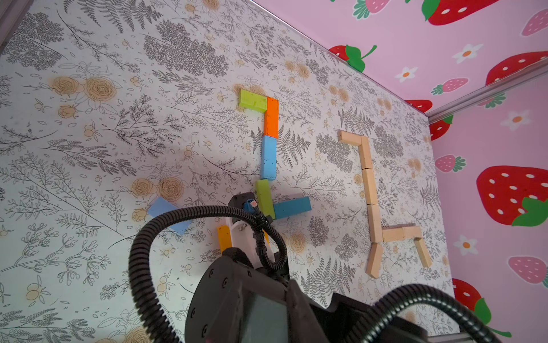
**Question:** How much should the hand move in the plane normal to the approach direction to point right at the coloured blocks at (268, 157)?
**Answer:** right by 0.4 cm and down by 5.3 cm

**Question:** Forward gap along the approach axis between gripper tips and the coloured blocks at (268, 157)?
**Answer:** 30.0 cm

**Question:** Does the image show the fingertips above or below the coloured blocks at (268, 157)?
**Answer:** below

